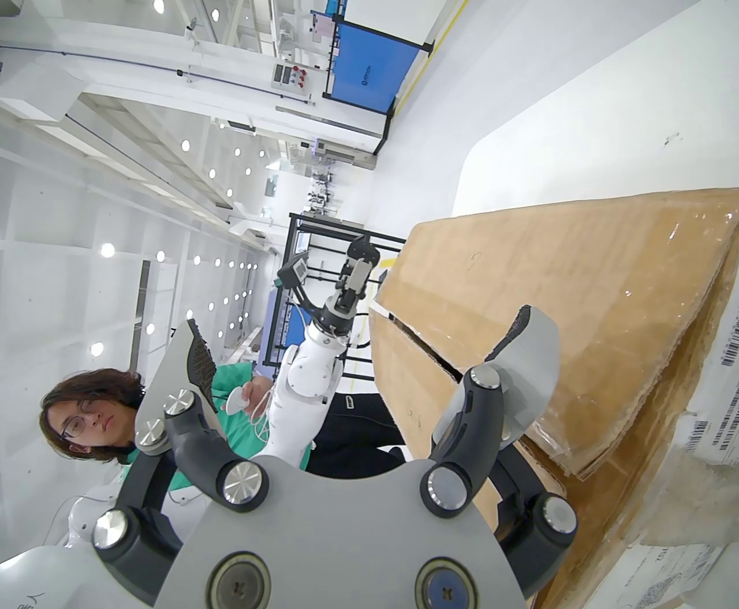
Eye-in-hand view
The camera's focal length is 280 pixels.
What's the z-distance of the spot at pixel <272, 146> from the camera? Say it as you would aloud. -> Eighteen feet
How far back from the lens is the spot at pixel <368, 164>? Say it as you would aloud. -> Fifteen feet
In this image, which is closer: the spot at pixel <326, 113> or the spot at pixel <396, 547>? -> The spot at pixel <396, 547>
